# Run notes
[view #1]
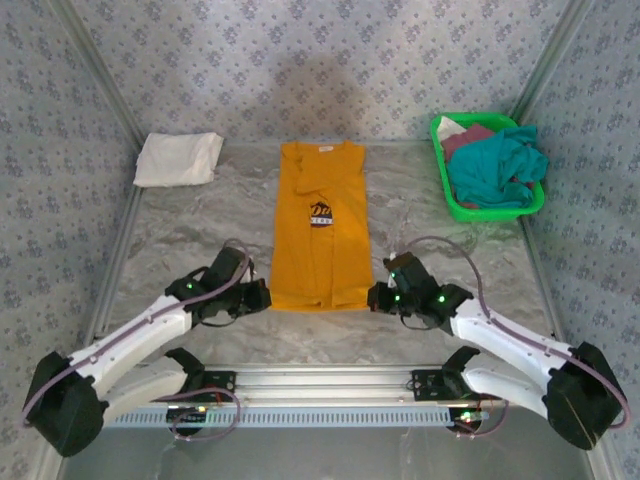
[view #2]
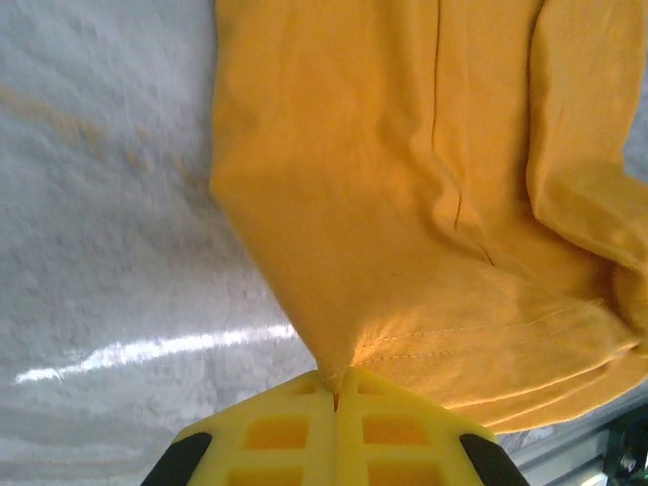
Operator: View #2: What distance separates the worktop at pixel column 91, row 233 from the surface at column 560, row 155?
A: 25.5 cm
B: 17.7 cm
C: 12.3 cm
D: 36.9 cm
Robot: A
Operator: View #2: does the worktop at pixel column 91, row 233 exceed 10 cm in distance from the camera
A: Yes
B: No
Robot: A
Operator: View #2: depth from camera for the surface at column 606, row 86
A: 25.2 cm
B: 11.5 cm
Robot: A
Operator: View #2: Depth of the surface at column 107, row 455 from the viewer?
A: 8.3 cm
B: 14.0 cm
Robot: B
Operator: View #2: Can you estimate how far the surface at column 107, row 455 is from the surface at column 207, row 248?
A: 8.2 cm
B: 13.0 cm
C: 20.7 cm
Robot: A
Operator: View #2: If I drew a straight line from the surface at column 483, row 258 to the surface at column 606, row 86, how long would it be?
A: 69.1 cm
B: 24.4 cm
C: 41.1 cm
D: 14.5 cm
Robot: D
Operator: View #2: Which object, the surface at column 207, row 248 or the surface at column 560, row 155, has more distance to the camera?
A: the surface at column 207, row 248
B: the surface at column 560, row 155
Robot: B
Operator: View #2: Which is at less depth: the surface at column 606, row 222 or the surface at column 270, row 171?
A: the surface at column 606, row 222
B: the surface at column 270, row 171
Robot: B
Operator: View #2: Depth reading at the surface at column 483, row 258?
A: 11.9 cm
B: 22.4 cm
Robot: B
